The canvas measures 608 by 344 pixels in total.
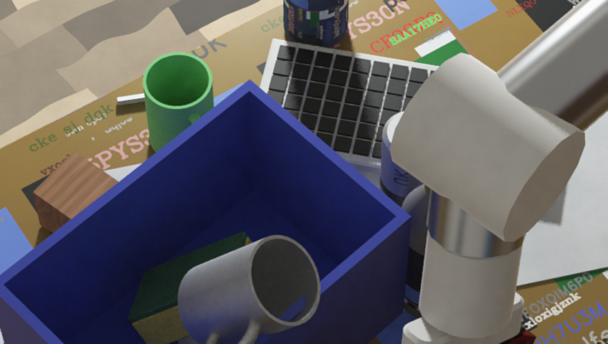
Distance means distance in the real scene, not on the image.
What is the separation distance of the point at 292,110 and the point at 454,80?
574mm

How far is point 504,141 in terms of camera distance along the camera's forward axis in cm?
134.9

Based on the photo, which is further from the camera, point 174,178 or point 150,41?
point 150,41

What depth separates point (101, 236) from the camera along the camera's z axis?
1728 mm

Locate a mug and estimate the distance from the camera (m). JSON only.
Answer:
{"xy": [176, 89], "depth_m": 1.923}

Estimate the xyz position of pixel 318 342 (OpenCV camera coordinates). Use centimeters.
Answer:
(1.3, 14.7, 171.8)

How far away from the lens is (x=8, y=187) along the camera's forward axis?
190.9 centimetres

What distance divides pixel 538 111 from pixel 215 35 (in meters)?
1.471

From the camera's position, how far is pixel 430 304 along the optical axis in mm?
1449

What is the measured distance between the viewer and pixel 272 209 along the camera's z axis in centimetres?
188.9

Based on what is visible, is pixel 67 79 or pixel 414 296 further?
pixel 67 79

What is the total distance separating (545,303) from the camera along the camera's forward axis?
1.839 m

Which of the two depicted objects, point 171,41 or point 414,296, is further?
point 171,41

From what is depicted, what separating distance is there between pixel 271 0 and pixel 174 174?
1111 millimetres

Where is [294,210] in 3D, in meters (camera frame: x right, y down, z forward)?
(-0.009, 0.036, 1.853)

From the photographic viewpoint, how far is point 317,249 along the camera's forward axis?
6.118ft

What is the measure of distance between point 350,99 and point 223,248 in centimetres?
25.0

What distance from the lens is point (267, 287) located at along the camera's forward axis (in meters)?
1.684
